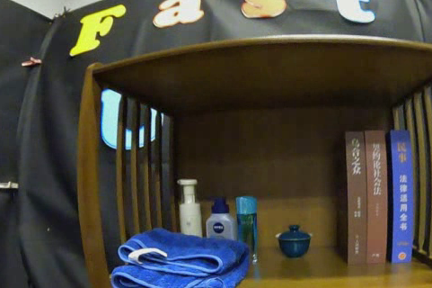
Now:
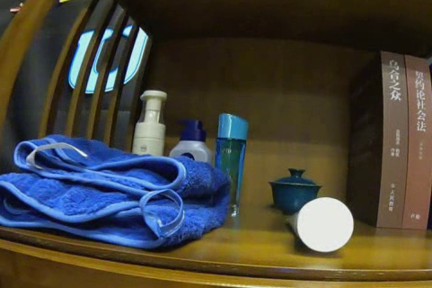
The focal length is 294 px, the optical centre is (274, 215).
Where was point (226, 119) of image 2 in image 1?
[242, 201]
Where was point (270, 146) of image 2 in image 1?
[275, 202]
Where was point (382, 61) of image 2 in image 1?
[346, 141]
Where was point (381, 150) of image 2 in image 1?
[347, 212]
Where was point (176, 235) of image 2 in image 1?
out of view
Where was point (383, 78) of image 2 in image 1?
[346, 156]
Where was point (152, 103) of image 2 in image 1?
[188, 189]
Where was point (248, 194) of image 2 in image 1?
[262, 241]
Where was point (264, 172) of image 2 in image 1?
[272, 221]
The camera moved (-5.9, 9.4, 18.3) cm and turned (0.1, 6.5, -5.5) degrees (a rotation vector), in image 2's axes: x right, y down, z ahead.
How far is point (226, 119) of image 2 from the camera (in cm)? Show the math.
Same point in image 1: (242, 201)
Lens distortion: too large to triangulate
Depth: about 33.7 cm
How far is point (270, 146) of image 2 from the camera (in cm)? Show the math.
Same point in image 1: (275, 202)
Lens distortion: too large to triangulate
Depth: about 48.2 cm
